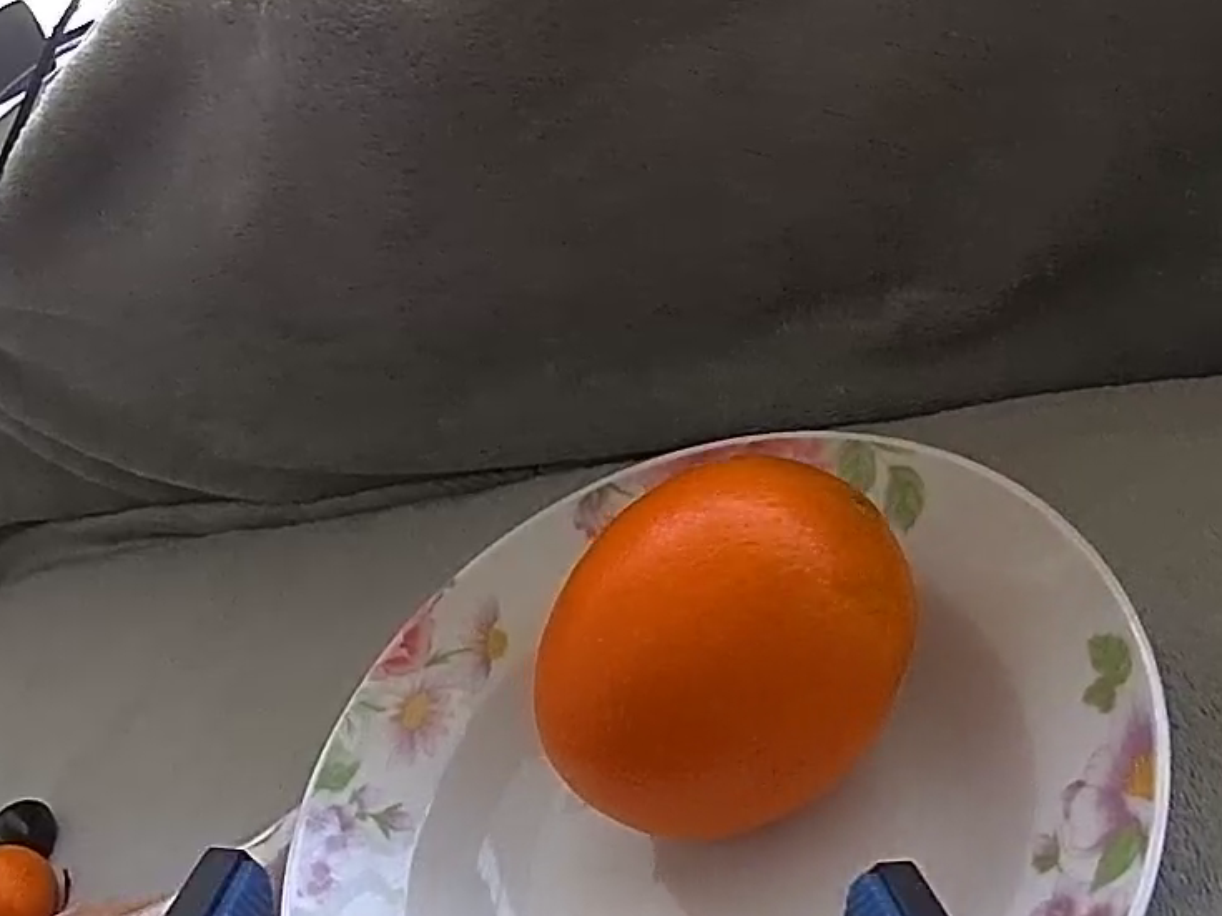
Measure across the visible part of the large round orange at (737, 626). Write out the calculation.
Real span ≈ 7.2 cm
Edges: (636, 830), (819, 464)
Span in the image = sqrt((819 - 636)^2 + (830 - 464)^2) = 409 px
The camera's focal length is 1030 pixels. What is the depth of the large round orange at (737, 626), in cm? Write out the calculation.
Distance = focal length * real span / span in the image = 1030 * 7.2 / 409 = 18.1 cm
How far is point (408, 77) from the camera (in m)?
0.213
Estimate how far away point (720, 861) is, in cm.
20.1
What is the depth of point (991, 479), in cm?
19.3
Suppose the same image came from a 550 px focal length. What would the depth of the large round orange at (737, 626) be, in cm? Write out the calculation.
Distance = focal length * real span / span in the image = 550 * 7.2 / 409 = 9.7 cm
